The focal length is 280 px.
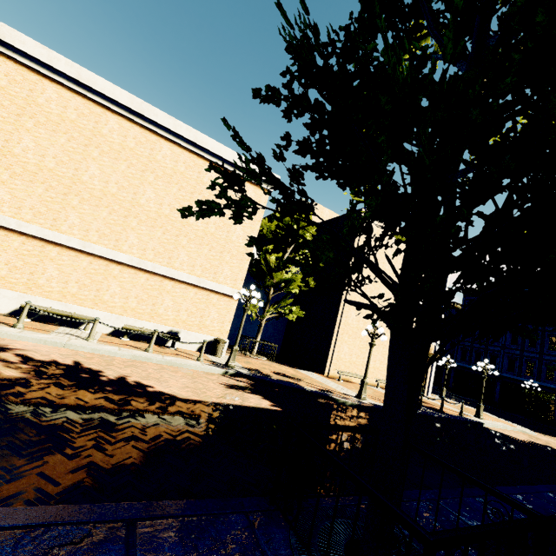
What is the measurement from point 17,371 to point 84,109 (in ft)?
37.1

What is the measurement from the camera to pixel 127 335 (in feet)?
38.8

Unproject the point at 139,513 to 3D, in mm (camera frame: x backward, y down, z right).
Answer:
(-2838, 2408, -1415)

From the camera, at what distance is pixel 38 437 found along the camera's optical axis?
3.89 metres

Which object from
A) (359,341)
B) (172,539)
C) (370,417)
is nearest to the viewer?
(172,539)

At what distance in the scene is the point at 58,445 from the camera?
3.83 m

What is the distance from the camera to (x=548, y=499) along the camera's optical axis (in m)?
6.52

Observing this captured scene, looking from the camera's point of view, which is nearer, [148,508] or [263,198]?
[148,508]

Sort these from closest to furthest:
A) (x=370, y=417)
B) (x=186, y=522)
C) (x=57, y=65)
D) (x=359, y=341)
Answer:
(x=186, y=522) < (x=370, y=417) < (x=57, y=65) < (x=359, y=341)

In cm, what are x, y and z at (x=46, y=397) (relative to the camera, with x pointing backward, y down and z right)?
(-510, 219, -425)

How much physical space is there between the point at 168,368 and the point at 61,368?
324 centimetres

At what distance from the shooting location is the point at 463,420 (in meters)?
14.9

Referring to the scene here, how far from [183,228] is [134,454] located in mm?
11148

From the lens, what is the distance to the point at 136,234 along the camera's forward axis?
12.7 m

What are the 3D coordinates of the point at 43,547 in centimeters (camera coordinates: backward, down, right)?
(-225, 218, -190)

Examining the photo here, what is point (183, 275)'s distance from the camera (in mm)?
13539

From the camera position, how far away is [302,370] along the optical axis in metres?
17.2

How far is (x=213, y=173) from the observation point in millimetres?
14461

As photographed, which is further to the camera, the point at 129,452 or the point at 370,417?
the point at 370,417

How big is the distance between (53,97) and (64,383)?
474 inches

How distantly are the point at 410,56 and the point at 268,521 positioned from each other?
4.37 metres

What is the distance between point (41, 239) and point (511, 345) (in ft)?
138

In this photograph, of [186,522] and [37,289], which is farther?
[37,289]
